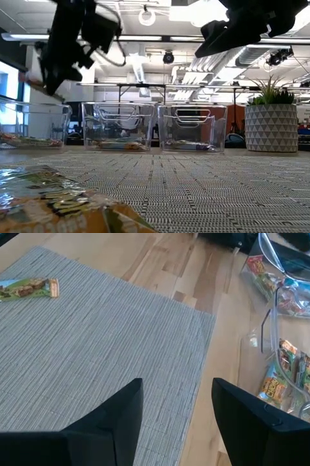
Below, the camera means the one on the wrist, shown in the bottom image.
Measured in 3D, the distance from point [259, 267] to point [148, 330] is 29.9 centimeters.
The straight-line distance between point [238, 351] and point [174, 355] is 11.8 centimeters.
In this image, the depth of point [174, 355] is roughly 32.9 centimeters.
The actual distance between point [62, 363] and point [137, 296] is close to 17.5 centimeters.
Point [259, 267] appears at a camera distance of 45.0 centimeters.
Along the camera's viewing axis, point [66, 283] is 36.2 centimeters out.
